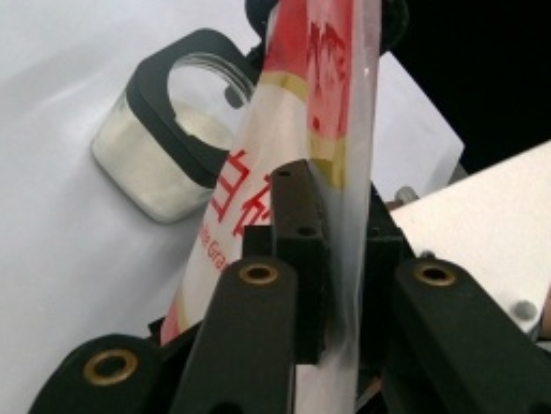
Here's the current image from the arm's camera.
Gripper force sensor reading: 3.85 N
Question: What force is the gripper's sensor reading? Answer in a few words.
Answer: 3.85 N

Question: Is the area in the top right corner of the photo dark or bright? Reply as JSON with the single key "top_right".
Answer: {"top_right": "dark"}

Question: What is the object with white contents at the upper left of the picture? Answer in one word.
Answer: Jar

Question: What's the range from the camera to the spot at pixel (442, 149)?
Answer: Around 49.5 centimetres.

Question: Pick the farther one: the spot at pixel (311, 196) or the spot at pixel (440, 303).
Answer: That's the spot at pixel (311, 196).

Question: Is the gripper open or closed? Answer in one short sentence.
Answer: The gripper is closed on a plastic bag.

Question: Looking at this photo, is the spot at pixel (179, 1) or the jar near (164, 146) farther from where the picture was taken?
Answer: The spot at pixel (179, 1) is deeper.

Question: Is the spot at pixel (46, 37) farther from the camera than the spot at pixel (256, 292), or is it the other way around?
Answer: The spot at pixel (46, 37) is further.

